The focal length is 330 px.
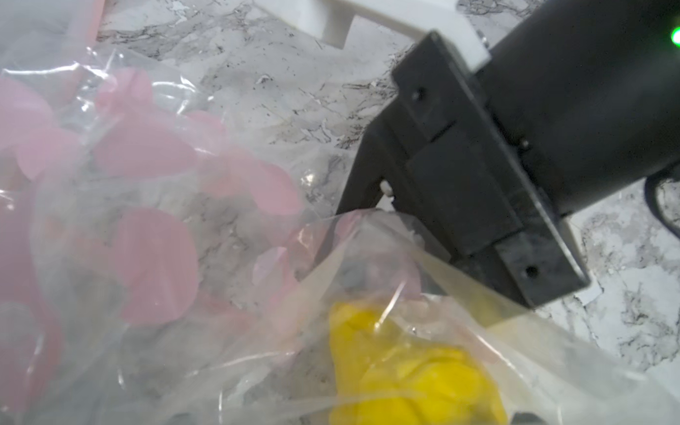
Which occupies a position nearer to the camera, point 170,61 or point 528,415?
point 528,415

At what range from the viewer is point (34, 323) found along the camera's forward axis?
0.461 ft

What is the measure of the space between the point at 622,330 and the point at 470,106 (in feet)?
0.622

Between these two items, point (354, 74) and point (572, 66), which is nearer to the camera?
point (572, 66)

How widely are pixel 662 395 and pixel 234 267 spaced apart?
0.790 feet

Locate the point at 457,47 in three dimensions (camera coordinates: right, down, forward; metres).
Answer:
(0.034, -0.044, 0.098)

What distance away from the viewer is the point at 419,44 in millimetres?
94

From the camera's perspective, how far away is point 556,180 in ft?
0.306

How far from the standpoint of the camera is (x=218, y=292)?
0.160 metres

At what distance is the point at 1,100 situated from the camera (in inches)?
7.65

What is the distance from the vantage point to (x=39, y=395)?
129mm

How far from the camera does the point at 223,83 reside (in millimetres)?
231

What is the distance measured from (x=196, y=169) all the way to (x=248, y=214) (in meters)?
0.040

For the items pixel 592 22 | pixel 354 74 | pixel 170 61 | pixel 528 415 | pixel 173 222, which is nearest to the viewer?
pixel 592 22

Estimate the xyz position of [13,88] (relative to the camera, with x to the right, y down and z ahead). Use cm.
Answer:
(-18.6, -6.5, 20.0)

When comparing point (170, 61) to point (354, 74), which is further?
point (354, 74)

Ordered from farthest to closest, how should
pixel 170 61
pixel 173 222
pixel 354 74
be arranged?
pixel 354 74
pixel 170 61
pixel 173 222

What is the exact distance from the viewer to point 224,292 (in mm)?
161

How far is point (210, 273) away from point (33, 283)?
74 millimetres

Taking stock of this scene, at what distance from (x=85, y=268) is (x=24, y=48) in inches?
5.95

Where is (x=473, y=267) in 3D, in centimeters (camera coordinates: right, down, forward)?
(4.0, 1.6, 9.8)

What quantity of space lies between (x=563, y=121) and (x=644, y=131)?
1.7 cm

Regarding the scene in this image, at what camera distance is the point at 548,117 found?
0.089 meters
